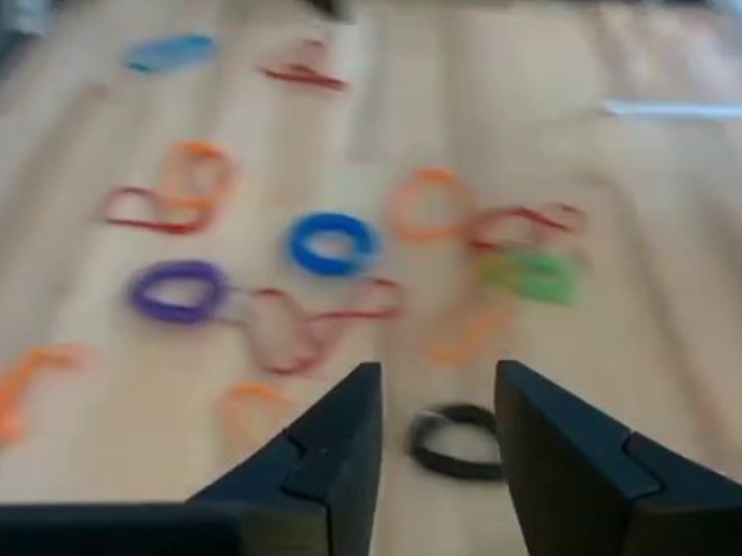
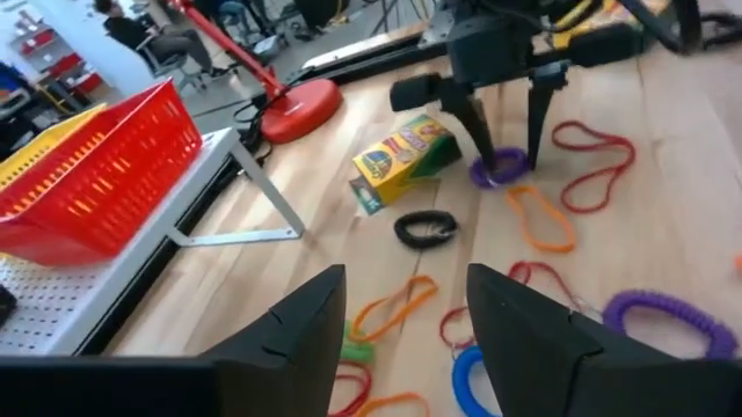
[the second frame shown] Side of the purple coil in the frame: right.
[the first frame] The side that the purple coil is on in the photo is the left.
